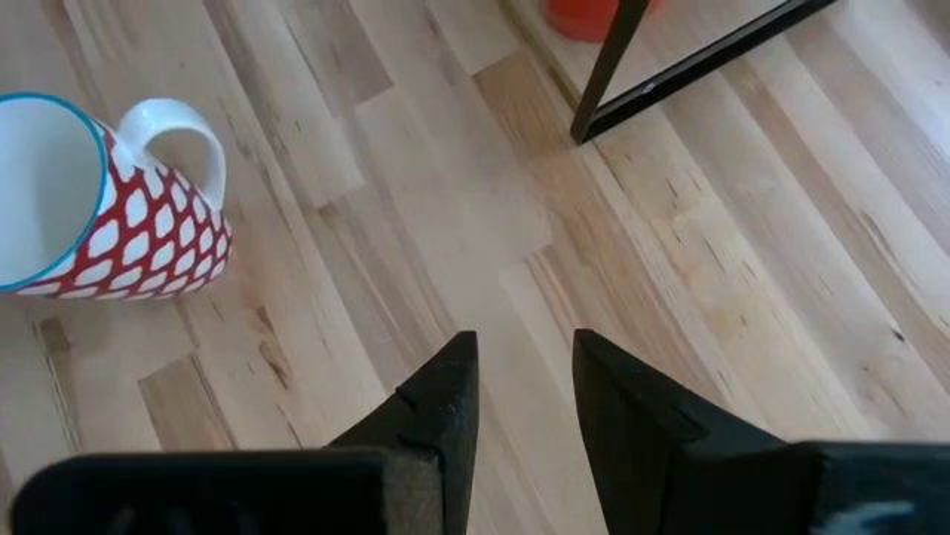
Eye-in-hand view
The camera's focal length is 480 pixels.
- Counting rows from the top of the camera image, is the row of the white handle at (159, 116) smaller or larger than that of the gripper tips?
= smaller
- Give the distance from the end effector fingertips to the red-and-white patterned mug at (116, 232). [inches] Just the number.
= 7.5
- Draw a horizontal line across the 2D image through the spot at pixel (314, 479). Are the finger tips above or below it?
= above
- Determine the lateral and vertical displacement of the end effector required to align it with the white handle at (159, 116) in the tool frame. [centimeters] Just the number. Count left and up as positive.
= 15.3, 4.5
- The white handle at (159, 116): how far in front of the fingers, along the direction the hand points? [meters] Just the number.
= 0.122
